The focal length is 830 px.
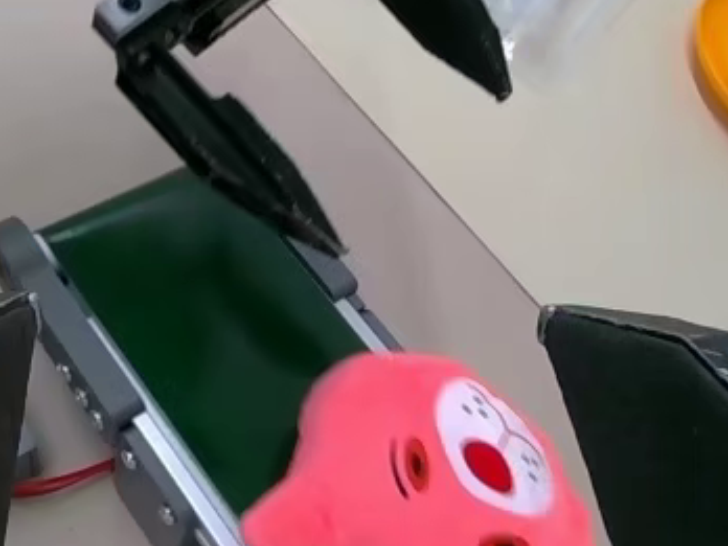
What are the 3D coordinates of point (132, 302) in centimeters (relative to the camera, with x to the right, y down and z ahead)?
(-8.2, 1.1, 28.6)

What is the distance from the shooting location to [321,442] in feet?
0.805

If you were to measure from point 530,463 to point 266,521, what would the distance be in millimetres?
75

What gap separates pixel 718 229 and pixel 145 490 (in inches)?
14.23

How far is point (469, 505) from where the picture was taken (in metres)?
0.222

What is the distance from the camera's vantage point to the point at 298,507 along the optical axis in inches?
9.28

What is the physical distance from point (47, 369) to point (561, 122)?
0.327 m

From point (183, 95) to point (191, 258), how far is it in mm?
71

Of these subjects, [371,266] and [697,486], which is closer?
[697,486]

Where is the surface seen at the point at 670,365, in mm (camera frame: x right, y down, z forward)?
(28, 9, 82)

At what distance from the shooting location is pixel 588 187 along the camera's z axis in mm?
484

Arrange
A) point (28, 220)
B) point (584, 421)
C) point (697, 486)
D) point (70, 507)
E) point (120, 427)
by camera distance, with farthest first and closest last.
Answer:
point (28, 220) > point (70, 507) > point (120, 427) > point (584, 421) > point (697, 486)

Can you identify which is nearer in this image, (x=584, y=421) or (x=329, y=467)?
(x=584, y=421)

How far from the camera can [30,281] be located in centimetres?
27.5

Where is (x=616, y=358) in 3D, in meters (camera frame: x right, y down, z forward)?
(0.026, 0.009, 0.093)

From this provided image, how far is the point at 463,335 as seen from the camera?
1.335 ft

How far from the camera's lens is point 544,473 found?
235 millimetres

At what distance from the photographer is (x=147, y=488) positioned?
0.271 meters

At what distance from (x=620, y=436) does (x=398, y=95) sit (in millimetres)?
404

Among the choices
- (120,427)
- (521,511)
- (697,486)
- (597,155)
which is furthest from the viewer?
(597,155)

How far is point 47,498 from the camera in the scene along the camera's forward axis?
30.2 cm

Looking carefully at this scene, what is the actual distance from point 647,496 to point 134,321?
0.223 meters
